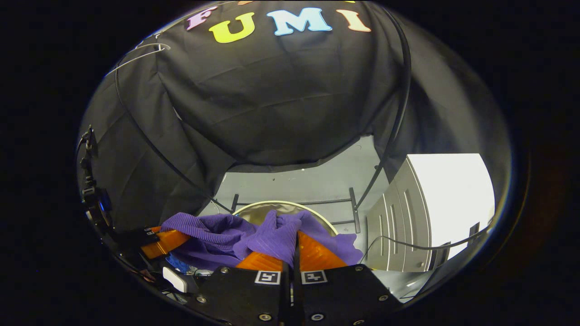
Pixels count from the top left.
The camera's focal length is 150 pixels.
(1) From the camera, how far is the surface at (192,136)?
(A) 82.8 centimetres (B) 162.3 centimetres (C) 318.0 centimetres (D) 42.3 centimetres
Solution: (A)
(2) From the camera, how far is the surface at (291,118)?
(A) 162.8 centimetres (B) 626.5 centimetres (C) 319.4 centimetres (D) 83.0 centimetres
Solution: (D)
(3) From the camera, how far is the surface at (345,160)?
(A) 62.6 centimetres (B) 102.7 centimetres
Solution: (B)
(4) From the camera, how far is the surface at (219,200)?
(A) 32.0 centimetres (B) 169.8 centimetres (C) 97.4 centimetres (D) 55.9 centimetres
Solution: (C)
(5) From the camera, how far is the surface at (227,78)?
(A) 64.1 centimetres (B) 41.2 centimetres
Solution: (A)
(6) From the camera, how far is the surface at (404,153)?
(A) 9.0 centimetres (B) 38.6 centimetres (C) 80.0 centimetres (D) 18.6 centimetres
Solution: (C)
